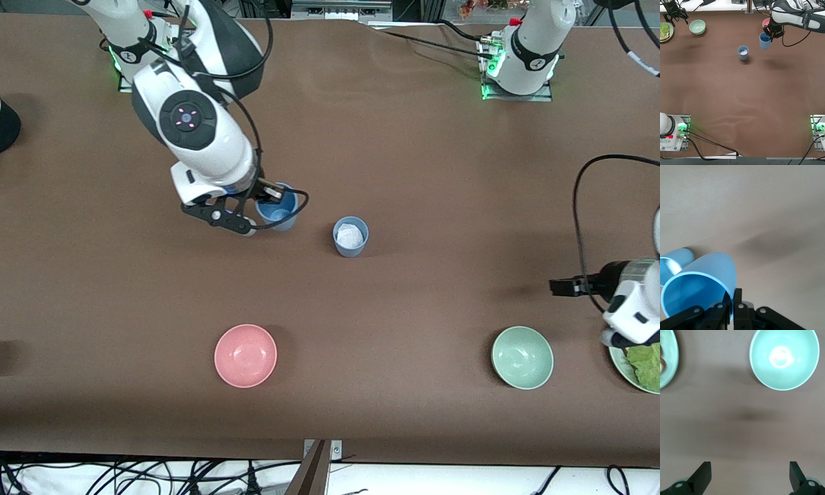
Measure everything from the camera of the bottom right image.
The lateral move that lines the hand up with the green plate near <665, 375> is 199 mm left.
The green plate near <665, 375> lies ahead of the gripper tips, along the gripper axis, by 143 mm.
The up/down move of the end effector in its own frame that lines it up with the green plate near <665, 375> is 137 mm up.
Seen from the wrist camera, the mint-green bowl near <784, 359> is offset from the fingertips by 67 mm right.
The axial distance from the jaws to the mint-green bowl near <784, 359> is 148 mm.
